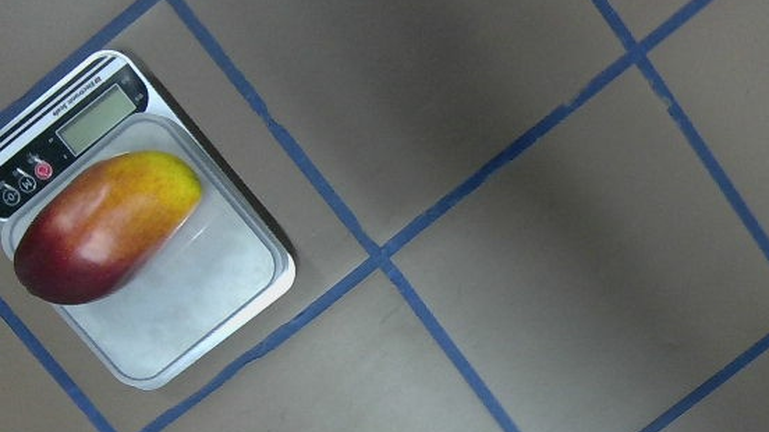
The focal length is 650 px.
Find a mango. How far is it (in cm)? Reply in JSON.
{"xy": [91, 238], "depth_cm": 38.3}
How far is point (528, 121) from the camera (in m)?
0.477
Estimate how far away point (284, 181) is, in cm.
47.3
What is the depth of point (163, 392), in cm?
48.6
